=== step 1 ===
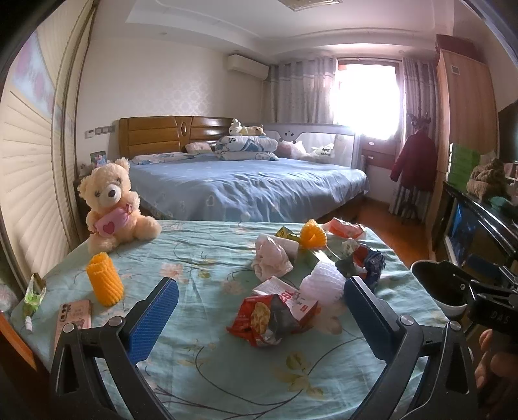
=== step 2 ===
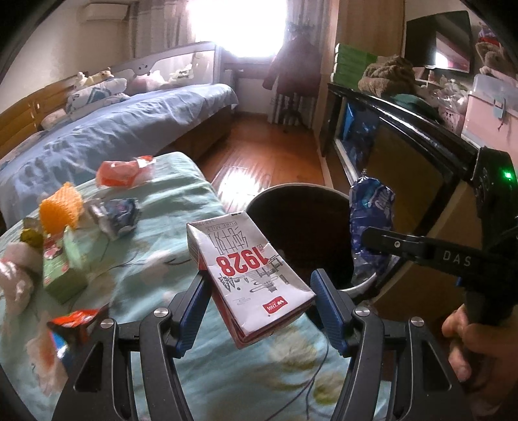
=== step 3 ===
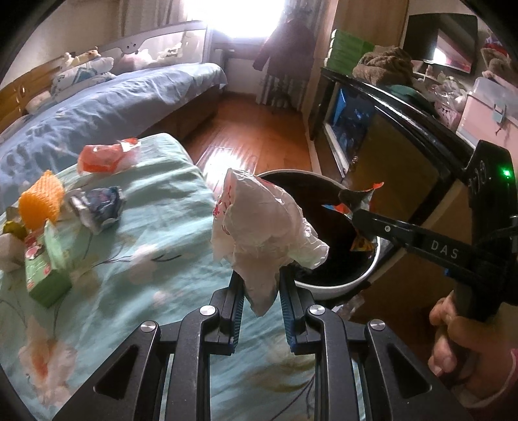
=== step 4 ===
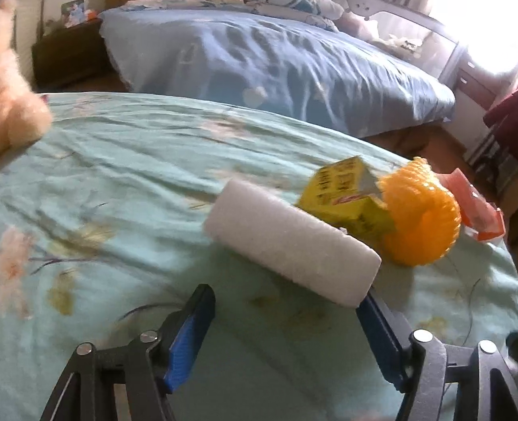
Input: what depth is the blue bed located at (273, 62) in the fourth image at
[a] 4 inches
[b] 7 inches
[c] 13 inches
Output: [c]
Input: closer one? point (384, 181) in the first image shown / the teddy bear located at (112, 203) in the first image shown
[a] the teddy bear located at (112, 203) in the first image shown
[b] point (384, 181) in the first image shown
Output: [a]
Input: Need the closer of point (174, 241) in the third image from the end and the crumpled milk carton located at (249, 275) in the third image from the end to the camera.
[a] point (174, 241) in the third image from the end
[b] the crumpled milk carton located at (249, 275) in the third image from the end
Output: [b]
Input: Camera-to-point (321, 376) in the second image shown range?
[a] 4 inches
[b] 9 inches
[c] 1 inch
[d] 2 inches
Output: [a]
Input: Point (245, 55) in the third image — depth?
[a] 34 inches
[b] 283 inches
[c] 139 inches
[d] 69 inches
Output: [d]
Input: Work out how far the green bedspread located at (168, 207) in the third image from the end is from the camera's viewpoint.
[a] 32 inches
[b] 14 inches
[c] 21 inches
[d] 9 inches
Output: [d]
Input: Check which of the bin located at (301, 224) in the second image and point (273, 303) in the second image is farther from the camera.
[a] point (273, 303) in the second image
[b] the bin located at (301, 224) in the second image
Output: [b]
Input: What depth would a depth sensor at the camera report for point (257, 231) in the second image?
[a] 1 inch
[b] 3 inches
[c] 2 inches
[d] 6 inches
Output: [d]
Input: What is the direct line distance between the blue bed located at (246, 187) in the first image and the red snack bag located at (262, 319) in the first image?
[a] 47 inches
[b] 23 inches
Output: [b]
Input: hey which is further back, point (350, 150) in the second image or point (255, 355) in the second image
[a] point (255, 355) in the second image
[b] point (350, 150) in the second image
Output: [b]
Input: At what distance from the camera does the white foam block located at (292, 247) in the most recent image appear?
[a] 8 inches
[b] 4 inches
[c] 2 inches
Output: [b]
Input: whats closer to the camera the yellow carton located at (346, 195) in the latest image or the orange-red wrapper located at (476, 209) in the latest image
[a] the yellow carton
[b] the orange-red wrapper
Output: [a]
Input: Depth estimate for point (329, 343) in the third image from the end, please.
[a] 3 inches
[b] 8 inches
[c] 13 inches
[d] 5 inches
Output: [d]
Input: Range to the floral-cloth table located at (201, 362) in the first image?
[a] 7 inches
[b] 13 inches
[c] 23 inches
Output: [a]
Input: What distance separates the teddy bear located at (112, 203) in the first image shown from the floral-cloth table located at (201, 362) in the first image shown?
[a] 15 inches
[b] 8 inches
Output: [a]
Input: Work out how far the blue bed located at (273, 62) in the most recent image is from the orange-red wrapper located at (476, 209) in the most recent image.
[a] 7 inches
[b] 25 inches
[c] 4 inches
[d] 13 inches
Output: [d]
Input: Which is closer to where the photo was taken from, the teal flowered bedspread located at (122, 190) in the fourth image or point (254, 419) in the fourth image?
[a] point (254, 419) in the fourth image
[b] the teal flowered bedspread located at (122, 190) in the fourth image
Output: [a]
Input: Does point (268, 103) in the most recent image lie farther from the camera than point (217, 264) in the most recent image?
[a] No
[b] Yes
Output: [b]
